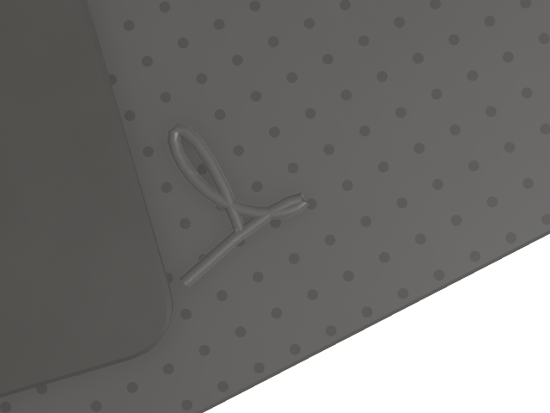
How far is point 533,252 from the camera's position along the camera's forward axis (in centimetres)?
127.5

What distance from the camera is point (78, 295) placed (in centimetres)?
44.0

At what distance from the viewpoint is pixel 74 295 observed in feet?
1.442

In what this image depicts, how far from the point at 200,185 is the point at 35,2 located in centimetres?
11.8

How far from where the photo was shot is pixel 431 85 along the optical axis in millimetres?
451

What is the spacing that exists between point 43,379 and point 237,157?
0.141 m

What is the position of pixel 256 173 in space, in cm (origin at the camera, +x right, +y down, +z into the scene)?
(-0.9, -1.6, 45.0)

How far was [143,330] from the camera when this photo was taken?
43.9 cm

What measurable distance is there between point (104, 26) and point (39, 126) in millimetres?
59

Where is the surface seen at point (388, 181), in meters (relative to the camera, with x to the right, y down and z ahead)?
(0.055, -0.012, 0.450)

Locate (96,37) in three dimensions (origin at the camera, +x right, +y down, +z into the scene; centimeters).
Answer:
(-8.6, -8.1, 44.5)

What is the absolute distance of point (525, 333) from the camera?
1.274 metres

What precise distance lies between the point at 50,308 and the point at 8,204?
5.3 cm

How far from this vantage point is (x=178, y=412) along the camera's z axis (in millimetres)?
449

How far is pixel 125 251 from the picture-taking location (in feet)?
1.443

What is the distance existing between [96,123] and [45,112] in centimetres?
2.5

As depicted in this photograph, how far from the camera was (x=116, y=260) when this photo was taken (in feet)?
1.443

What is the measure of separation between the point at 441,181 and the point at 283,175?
7.7 cm
